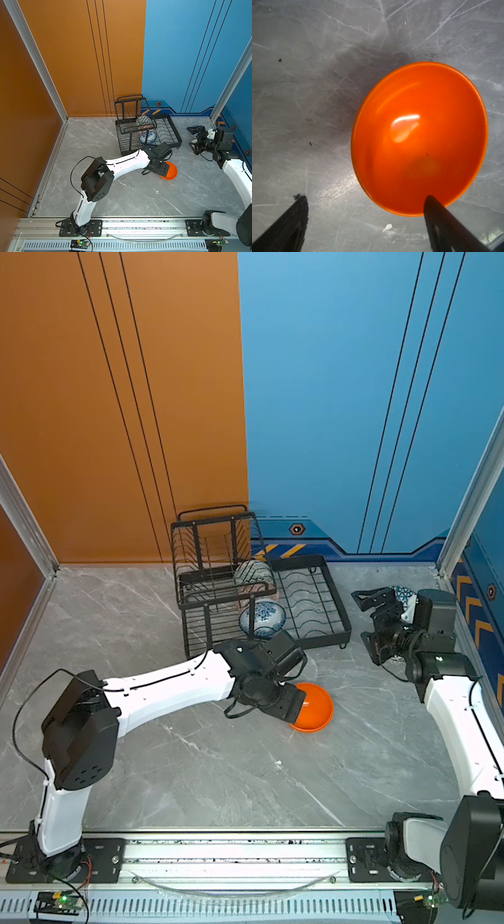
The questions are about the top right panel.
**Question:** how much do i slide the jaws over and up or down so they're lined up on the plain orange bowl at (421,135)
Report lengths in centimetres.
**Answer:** 6.0 centimetres right / 0.9 centimetres up

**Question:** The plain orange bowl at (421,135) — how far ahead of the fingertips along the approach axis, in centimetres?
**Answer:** About 7.0 centimetres

